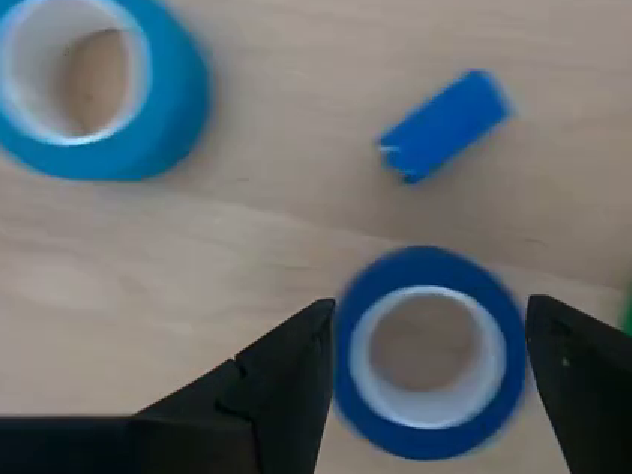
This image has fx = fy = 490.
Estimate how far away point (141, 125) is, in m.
0.138
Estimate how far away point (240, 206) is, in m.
0.165
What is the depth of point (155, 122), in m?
0.138
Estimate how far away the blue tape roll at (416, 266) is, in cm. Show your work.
Physical size ≈ 6.2 cm
Edge pixels: (430, 246), (430, 459)
Size in the image = 459 - 246 = 213 px
Distance = focal length · physical size / size in the image = 490 · 6.2 / 213 = 14.3 cm
